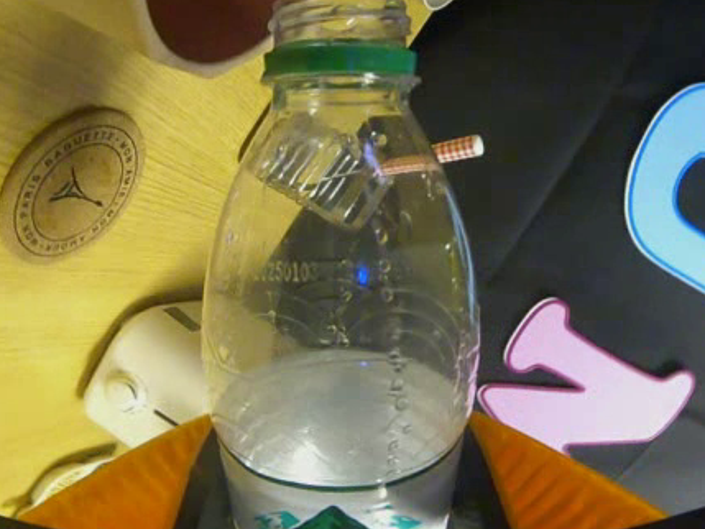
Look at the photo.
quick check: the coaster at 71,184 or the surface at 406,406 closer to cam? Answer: The surface at 406,406.
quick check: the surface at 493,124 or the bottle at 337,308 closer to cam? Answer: The bottle at 337,308.
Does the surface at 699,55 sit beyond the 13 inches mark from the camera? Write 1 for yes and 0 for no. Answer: 1
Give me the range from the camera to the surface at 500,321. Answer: About 67.5 centimeters.
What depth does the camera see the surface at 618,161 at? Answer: About 63.6 centimeters.
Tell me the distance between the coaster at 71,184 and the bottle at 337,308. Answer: About 20.3 centimeters.
